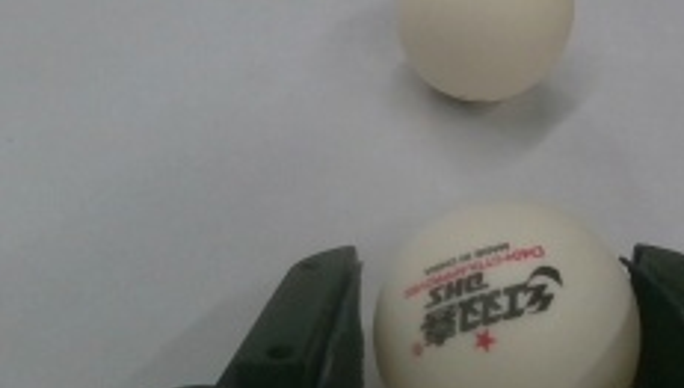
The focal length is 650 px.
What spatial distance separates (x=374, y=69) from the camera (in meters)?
0.16

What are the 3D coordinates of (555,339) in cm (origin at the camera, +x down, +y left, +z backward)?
(1.6, -2.3, -6.7)

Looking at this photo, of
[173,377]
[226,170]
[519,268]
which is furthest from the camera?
[226,170]

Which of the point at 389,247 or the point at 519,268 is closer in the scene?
the point at 519,268

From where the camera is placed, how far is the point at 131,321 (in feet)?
0.39

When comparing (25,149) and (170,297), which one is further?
(25,149)

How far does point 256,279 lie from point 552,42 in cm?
7.8

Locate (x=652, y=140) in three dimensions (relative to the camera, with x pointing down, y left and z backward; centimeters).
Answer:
(-1.3, -7.5, -14.9)

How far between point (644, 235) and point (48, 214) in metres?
0.12

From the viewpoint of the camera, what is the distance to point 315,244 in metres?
0.13

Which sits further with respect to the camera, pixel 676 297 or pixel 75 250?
pixel 75 250

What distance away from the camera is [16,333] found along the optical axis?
119 mm

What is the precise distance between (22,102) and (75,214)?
3.6 centimetres

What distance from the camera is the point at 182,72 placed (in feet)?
0.53

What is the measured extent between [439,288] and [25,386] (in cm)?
7.8

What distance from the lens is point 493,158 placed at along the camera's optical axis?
14.5 centimetres

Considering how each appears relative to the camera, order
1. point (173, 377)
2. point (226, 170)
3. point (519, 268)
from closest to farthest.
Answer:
1. point (519, 268)
2. point (173, 377)
3. point (226, 170)

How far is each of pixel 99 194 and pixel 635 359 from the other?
10.8 centimetres

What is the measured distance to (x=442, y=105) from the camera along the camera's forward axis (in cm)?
15.6

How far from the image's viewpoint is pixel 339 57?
16.6 cm

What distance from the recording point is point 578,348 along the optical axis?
0.07m

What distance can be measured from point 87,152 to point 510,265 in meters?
0.10

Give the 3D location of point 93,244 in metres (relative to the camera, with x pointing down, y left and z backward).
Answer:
(0.010, 0.047, -0.131)
